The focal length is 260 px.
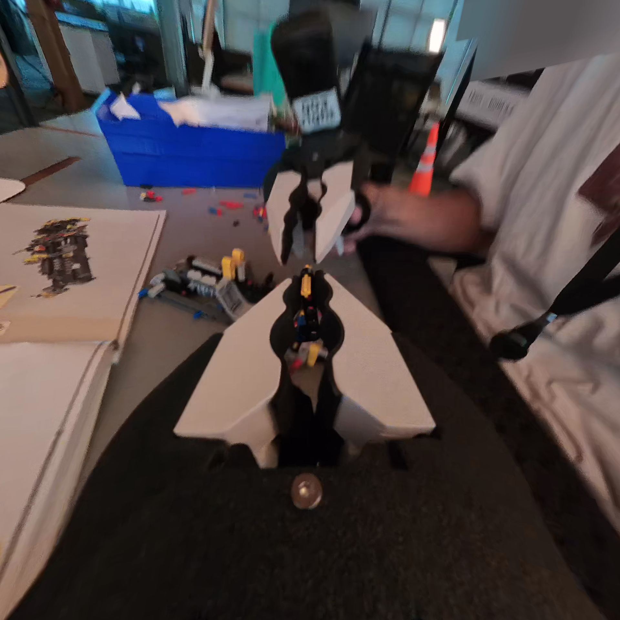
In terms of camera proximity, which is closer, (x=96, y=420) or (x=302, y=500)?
(x=302, y=500)

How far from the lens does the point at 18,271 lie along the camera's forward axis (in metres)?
0.261

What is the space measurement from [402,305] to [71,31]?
569.4cm

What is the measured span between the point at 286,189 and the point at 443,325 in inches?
8.25

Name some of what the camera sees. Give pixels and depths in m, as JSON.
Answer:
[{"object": "blue bin", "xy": [188, 151], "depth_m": 0.432}, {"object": "open instruction booklet", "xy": [67, 268], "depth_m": 0.276}]

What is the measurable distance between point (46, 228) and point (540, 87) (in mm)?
615

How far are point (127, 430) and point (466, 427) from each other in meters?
0.084

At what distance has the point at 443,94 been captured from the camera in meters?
4.891

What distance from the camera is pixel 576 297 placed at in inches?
8.85

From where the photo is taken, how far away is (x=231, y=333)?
96 mm

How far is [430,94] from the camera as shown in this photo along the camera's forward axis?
370.3 cm

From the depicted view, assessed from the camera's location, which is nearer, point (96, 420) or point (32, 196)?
point (96, 420)

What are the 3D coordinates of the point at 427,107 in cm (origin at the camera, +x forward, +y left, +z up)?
(369.2, -167.1, 288.1)

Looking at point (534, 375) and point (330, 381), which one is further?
point (534, 375)

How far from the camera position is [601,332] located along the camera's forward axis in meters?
0.232

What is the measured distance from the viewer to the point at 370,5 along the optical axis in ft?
16.077

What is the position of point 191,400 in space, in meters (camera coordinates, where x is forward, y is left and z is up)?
(0.071, 0.032, -0.025)

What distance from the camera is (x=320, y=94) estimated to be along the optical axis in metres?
0.221
